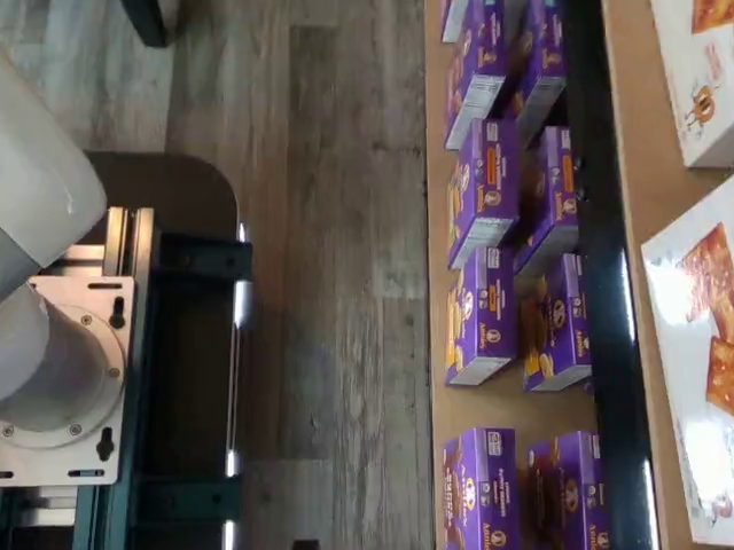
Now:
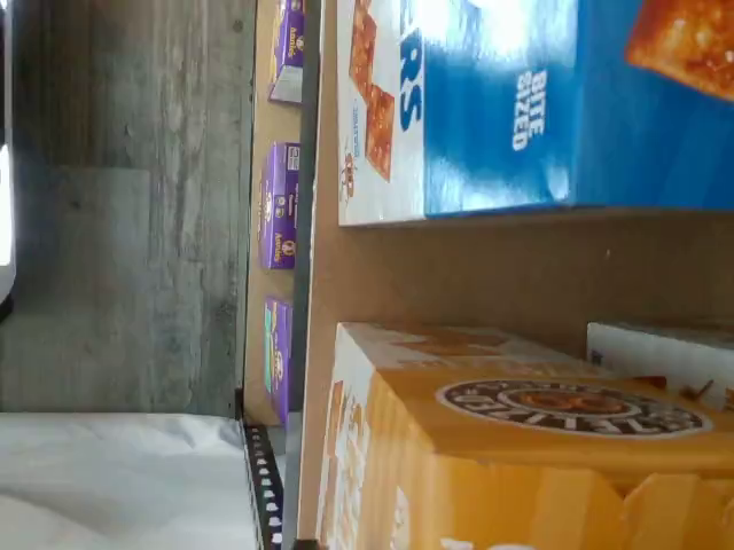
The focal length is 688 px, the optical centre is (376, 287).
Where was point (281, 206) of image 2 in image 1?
[486, 494]
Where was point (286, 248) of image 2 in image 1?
[495, 538]
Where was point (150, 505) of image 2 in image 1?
out of view
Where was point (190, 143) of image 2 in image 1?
[370, 429]
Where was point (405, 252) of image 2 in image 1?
out of view
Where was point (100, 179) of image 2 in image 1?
[288, 470]
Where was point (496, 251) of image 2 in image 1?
out of view
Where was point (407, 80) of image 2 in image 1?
out of view
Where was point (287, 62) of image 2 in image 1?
[479, 353]
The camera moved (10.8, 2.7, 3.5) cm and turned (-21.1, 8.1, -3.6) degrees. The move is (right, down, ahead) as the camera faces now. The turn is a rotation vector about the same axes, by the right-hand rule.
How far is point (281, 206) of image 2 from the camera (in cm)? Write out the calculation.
Match in image 1: (486, 494)
Lens distortion: small
Without the rotation = (486, 494) rotated by (21.1, -8.1, 3.6) degrees = (380, 237)
Shift in x = 380 - 281 = 99 px
Pixels from centre = 380 - 376 = 4 px
Depth = (focal length * move right - pixels from centre * move ahead) / shift = (688 * 10.8 - 4 * 3.5) / 99 = (7430.4 - 14) / 99 = 7416.4 / 99 = 74.9 cm
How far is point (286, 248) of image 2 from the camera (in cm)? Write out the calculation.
Match in image 1: (495, 538)
Lens distortion: small
Without the rotation = (495, 538) rotated by (21.1, -8.1, 3.6) degrees = (384, 276)
Shift in x = 384 - 286 = 98 px
Pixels from centre = 384 - 376 = 8 px
Depth = (focal length * move right - pixels from centre * move ahead) / shift = (688 * 10.8 - 8 * 3.5) / 98 = (7430.4 - 28) / 98 = 7402.4 / 98 = 75.5 cm
